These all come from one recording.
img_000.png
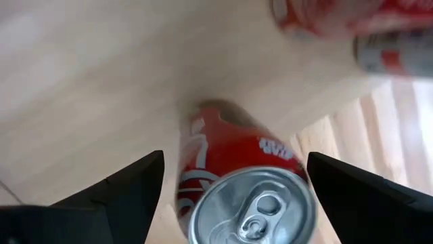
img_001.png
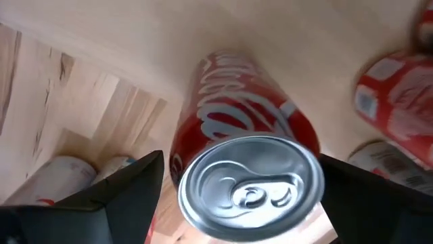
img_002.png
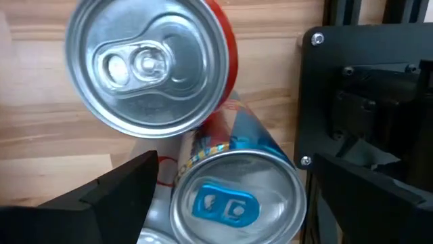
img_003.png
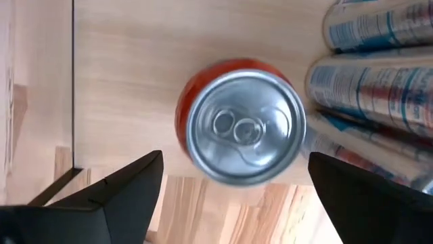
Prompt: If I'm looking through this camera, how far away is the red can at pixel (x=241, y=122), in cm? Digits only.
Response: 12.5

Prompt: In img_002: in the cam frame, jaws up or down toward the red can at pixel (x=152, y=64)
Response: up

